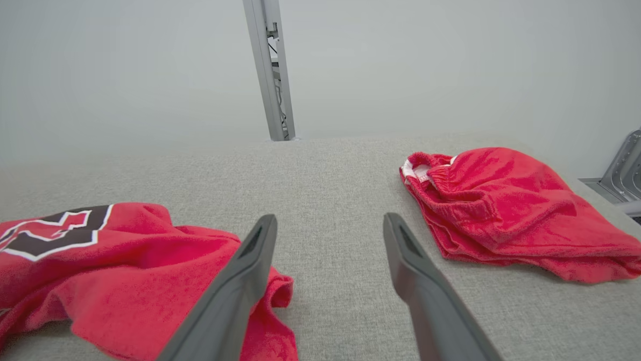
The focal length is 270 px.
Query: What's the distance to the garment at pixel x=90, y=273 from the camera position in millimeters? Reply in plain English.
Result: 136 mm.
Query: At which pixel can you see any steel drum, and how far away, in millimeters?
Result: This photo doesn't show any steel drum.
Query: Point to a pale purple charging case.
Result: I don't see any pale purple charging case in this image.
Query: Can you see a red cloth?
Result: yes
